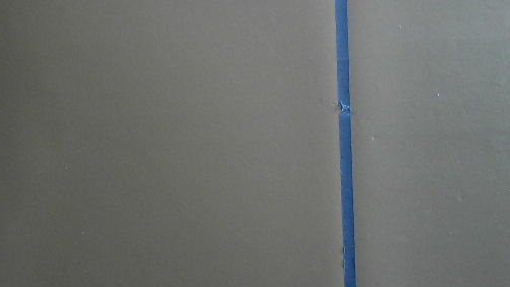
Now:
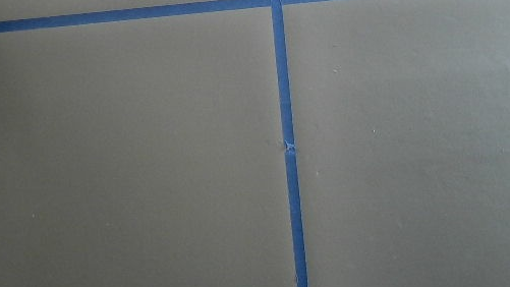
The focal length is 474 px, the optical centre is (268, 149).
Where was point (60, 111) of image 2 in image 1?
[98, 57]
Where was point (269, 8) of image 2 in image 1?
out of view
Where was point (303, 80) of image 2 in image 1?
[364, 36]
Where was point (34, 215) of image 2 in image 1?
[67, 167]
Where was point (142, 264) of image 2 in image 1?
[179, 224]
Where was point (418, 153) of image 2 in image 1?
[485, 121]
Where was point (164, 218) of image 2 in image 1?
[205, 177]
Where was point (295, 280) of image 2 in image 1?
[342, 251]
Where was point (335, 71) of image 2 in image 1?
[400, 27]
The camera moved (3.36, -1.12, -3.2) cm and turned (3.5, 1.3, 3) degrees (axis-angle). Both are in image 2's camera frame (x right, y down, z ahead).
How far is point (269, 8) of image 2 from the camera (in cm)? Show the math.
Match in image 1: out of view, so can't triangulate
Depth ≈ 42.9 cm
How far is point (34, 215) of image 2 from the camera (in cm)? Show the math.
Match in image 1: (67, 167)
Lens distortion: small
Corrected for the turn = (67, 167) rotated by (-3.5, -1.3, -3) degrees = (55, 207)
Shift in x = 55 − 34 = 21 px
Pixels from centre = 55 − 268 = -213 px
Depth = (focal length × move right − pixels from centre × move ahead) / shift = (474 × 3.36 − (-213) × (-3.2)) / 21 = (1592.64 − 681.6) / 21 = 911.04 / 21 = 43.4 cm
